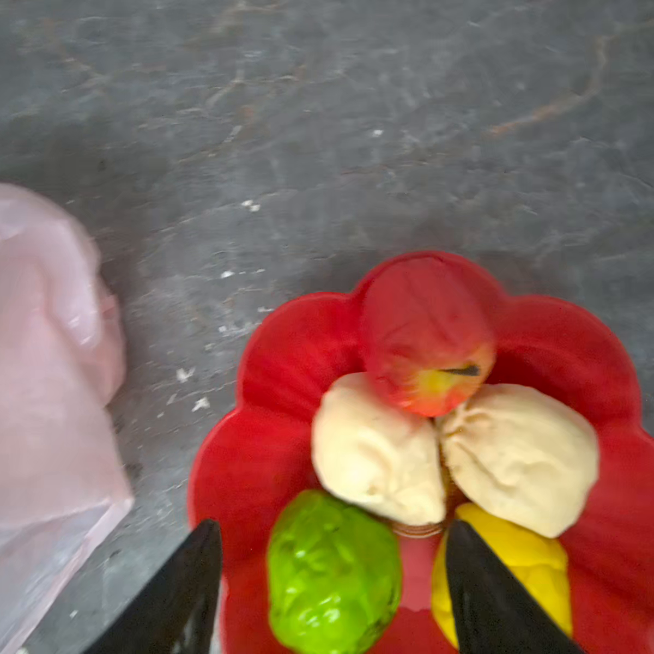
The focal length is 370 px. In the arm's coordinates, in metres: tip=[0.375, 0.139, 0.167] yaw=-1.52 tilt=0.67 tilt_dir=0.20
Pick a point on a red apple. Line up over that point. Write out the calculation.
Red apple: pixel (427, 334)
Going straight down, the gripper lands at: (354, 470)
Error right in the image ≈ 0.036 m
Error up in the image ≈ 0.059 m
Image right, in the arm's axes = (cos(yaw), sin(yaw)) = (cos(-1.52), sin(-1.52)) = (0.051, -0.999)
Image up, in the arm's axes = (-sin(yaw), cos(yaw)) = (0.999, 0.051)
Move = error right × image right + error up × image up = 0.036 × (0.051, -0.999) + 0.059 × (0.999, 0.051) = (0.061, -0.033) m
New position = tip + move = (0.375, 0.139) + (0.061, -0.033) = (0.436, 0.106) m
Distance to move = √(0.061² + (-0.033)²) = 0.069 m
Already lined up (within 0.02 m)? 0.069 ≥ 0.02, so no
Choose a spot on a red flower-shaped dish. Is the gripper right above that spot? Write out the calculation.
Red flower-shaped dish: pixel (628, 368)
Going straight down, the gripper lands at: (354, 470)
Error right in the image ≈ 0.143 m
Error up in the image ≈ 0.046 m
Image right, in the arm's axes = (cos(yaw), sin(yaw)) = (cos(-1.52), sin(-1.52)) = (0.051, -0.999)
Image up, in the arm's axes = (-sin(yaw), cos(yaw)) = (0.999, 0.051)
Move = error right × image right + error up × image up = 0.143 × (0.051, -0.999) + 0.046 × (0.999, 0.051) = (0.053, -0.141) m
New position = tip + move = (0.375, 0.139) + (0.053, -0.141) = (0.428, -0.002) m
Distance to move = √(0.053² + (-0.141)²) = 0.151 m
Lined up (within 0.02 m)? 0.151 ≥ 0.02, so no
